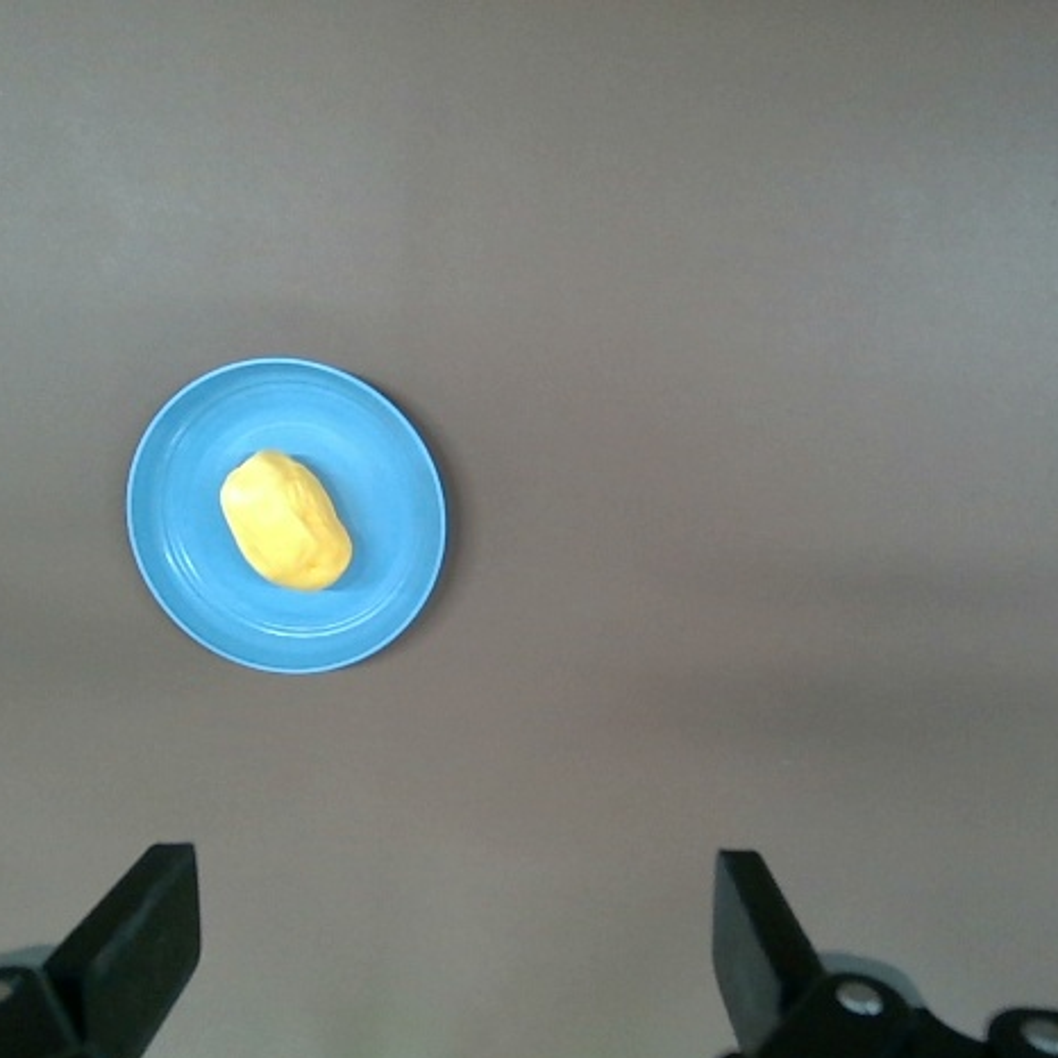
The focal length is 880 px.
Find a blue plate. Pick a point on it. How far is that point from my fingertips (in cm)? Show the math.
Where the fingertips would meet: pixel (465, 868), depth ≈ 16.4 cm
Blue plate: pixel (298, 407), depth ≈ 54.5 cm
Ahead = object depth - fingertip depth = 54.5 - 16.4 = 38.1 cm
Right of the fingertips ≈ -12.9 cm
Down from the fingertips ≈ -14.7 cm
Straight-line distance = sqrt(ahead^2 + right^2 + down^2) = sqrt(38.1^2 + (-12.9)^2 + (-14.7)^2) = 42.8 cm
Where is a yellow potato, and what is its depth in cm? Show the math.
Location: (294, 539)
Edge pixels: (250, 459), (319, 589)
Span in pixels = sqrt((319 - 250)^2 + (589 - 459)^2) = 147 px
Real span ≈ 8.7 cm
Depth = focal length * real span / span in pixels = 880 * 8.7 / 147 = 52.1 cm
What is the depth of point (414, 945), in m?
0.628
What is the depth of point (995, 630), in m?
0.569
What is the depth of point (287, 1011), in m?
0.643
